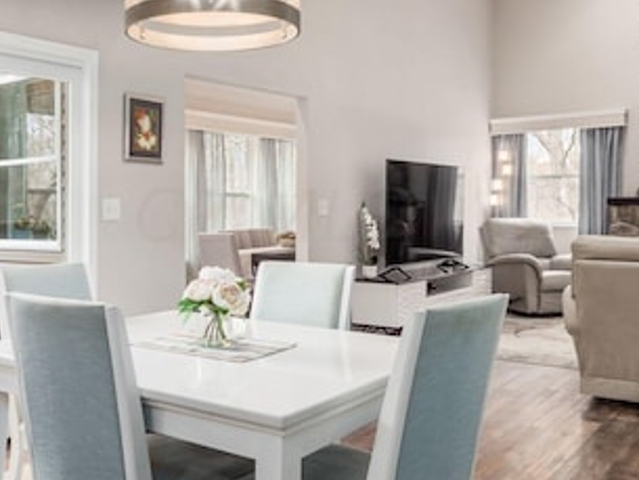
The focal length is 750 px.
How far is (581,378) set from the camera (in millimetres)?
4430

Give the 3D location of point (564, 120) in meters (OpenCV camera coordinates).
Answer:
(2.65, -1.30, 8.36)

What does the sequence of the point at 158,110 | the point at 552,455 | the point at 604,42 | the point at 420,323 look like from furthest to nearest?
the point at 604,42
the point at 158,110
the point at 552,455
the point at 420,323

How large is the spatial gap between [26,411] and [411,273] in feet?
15.6

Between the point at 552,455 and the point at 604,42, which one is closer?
the point at 552,455

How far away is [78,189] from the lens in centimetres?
377

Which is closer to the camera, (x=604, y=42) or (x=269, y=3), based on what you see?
(x=269, y=3)

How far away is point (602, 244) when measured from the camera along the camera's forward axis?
4298mm

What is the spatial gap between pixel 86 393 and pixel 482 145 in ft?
24.6

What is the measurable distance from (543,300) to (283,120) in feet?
13.8

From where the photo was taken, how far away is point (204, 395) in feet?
5.55

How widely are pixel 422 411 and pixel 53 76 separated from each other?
281 centimetres

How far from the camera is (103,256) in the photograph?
385 centimetres

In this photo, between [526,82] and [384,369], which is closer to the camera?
[384,369]

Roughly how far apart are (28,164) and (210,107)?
17.6 ft

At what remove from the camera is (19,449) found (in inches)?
99.8

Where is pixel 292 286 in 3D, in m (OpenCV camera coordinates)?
(-0.11, 0.18, 2.92)

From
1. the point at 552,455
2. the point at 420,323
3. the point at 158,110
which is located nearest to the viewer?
the point at 420,323

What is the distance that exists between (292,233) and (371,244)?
341 centimetres

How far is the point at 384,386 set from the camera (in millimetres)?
1893

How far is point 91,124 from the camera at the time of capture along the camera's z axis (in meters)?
3.76

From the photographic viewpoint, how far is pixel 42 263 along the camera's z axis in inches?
145

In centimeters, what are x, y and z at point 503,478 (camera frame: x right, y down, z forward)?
(75, 98, 322)
